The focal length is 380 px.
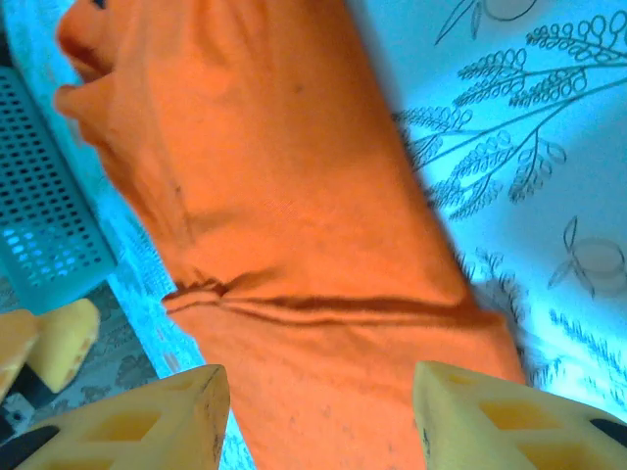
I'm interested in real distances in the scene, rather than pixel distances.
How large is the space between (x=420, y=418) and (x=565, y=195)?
0.061 m

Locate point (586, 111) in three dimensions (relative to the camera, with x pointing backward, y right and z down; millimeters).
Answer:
(-76, 54, -25)

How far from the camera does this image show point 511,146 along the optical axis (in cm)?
8.9

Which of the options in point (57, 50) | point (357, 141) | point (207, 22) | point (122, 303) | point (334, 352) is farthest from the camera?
point (122, 303)

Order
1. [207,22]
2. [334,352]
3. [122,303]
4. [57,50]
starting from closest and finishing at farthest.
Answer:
[207,22] → [334,352] → [57,50] → [122,303]

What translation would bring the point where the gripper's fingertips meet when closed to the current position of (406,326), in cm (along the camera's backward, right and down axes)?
(-3.4, 2.9, -0.5)

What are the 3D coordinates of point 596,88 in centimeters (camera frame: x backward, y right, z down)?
(-7.4, 5.5, -2.8)

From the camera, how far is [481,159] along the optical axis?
0.096 meters

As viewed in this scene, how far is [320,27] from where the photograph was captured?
10.9 centimetres

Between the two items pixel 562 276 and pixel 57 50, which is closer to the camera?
pixel 562 276

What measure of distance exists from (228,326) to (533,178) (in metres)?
0.194

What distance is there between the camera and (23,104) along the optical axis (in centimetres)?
45.5

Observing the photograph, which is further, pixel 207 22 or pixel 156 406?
pixel 207 22

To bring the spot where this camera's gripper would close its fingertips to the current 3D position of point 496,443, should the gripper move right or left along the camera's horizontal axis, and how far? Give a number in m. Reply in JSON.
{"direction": "right", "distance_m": 0.026}

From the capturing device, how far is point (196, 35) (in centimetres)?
14.3

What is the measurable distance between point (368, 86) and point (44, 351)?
276 millimetres

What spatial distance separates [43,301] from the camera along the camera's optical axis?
42.5cm

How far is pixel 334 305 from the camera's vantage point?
0.504 ft

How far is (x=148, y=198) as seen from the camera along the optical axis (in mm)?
260

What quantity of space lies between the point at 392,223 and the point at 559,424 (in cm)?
6.5

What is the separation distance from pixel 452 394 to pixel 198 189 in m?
0.158

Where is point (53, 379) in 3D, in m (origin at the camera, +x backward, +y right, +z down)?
(-0.256, -0.178, 0.098)

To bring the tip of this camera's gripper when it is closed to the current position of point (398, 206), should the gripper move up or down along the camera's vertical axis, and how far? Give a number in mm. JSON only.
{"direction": "up", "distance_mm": 44}

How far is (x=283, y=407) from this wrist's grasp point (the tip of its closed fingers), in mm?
162

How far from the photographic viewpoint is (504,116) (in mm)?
88

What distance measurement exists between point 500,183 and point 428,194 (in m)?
0.021
